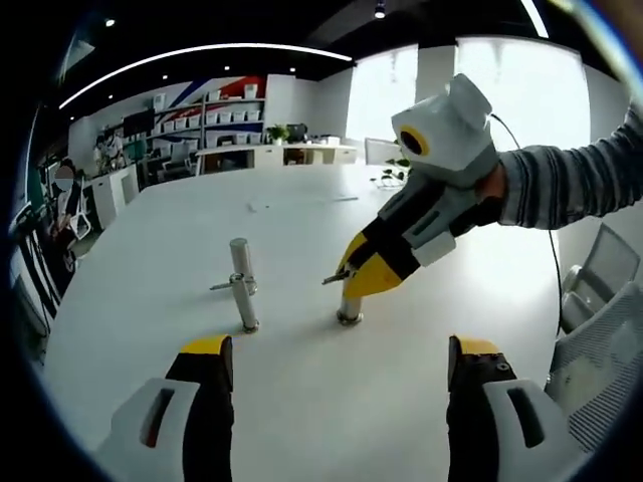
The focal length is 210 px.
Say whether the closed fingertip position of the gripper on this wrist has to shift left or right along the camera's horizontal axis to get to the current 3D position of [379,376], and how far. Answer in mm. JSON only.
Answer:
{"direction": "right", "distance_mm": 34}

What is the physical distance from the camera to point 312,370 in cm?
15.8

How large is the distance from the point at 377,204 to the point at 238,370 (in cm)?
51.2

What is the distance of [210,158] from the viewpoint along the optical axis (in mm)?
3765

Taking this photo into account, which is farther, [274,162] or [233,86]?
[233,86]

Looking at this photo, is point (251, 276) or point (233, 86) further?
point (233, 86)

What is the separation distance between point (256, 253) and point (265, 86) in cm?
555.4

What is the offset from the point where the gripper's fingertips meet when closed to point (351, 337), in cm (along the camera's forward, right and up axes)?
(7.6, 1.2, -3.1)

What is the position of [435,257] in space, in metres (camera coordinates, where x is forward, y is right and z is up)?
(0.149, 0.076, -0.009)

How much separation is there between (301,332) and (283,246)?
0.17 metres

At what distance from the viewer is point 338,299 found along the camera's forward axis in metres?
0.24

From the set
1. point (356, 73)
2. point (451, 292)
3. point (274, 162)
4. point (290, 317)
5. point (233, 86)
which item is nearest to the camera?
point (290, 317)

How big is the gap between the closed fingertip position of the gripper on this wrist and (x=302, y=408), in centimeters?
7.1

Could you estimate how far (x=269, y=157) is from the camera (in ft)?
8.46

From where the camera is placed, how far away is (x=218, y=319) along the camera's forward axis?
18.9 centimetres

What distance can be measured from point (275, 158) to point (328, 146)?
0.96m

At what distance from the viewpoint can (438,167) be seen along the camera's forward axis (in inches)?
5.58

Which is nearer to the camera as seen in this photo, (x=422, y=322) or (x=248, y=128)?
(x=422, y=322)

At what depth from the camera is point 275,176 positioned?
2.613 ft

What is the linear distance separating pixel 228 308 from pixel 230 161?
480.1 cm

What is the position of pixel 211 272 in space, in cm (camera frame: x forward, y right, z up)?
(25.3, -16.8, -3.7)

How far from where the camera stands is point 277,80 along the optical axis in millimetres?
3976

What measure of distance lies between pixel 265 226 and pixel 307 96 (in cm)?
566.6

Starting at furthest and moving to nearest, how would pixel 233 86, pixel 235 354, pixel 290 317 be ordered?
pixel 233 86 > pixel 290 317 > pixel 235 354

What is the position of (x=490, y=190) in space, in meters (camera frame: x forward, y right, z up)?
(0.137, 0.127, 0.045)

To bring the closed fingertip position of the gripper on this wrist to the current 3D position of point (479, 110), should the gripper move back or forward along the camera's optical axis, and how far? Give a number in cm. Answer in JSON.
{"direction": "back", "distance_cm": 1.9}

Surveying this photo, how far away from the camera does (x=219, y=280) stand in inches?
9.54
